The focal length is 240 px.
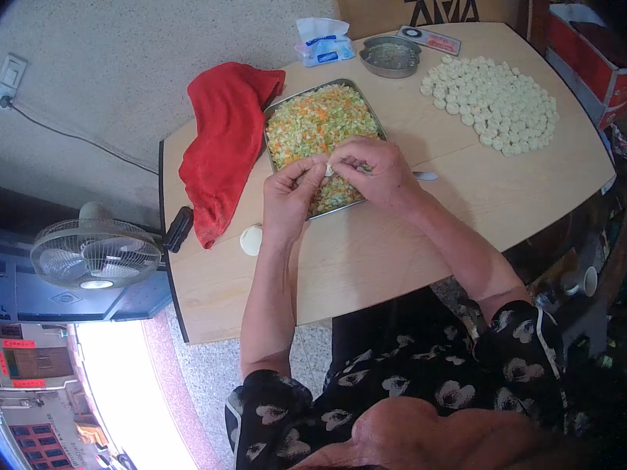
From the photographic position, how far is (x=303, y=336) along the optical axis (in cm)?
110.3

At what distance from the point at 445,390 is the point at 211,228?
0.489 meters

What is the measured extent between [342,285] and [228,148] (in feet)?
1.101

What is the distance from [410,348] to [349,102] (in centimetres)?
47.9

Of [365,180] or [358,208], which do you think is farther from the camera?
[358,208]

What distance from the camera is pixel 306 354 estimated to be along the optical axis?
43.00 inches

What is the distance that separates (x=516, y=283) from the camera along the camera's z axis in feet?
0.846

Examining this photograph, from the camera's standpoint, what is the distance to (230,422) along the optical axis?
263mm

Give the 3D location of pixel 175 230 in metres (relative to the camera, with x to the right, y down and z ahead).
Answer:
(-0.307, -0.009, 0.476)

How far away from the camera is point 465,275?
0.298m

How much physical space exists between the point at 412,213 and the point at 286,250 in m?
0.175

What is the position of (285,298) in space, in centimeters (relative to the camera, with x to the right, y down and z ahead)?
(-4.2, 9.7, 35.8)

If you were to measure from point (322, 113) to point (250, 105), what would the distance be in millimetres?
166

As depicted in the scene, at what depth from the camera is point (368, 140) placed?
0.266 meters

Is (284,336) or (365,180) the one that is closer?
(365,180)

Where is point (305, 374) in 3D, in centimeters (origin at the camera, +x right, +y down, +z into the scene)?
(-3.3, 71.4, 108.3)

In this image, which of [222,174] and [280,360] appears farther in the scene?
[222,174]

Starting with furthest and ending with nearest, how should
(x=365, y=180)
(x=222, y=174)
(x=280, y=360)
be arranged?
(x=222, y=174) → (x=280, y=360) → (x=365, y=180)

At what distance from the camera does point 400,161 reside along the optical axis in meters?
0.260

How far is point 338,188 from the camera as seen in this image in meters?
0.395

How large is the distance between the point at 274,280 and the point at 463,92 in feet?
1.633

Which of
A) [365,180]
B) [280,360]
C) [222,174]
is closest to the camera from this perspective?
[365,180]

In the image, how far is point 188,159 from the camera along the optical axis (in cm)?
48.4
